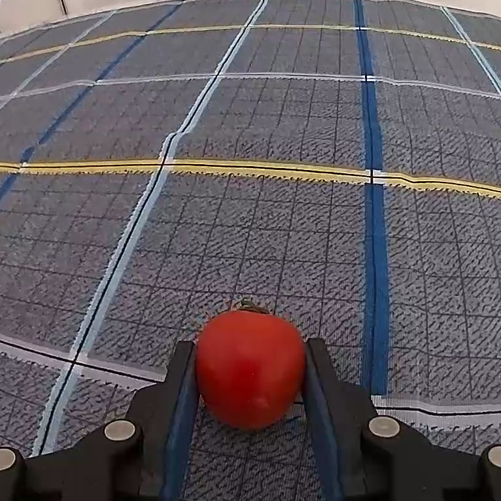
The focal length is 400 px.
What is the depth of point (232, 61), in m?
0.28
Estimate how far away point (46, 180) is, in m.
0.21
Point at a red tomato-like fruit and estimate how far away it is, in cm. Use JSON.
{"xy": [250, 353], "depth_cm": 10.4}
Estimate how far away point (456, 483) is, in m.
0.06
